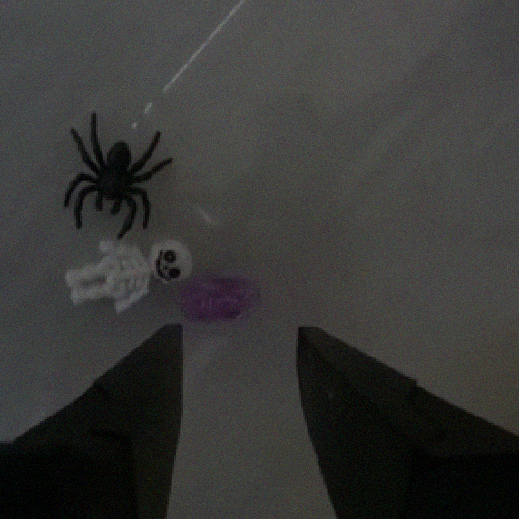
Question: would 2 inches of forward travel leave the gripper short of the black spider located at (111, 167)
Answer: No

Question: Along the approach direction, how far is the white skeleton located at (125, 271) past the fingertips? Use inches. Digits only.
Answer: 0.9

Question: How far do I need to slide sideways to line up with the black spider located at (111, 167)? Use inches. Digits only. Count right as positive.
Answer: -1.4

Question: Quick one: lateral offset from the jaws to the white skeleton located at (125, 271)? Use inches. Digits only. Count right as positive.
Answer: -1.2

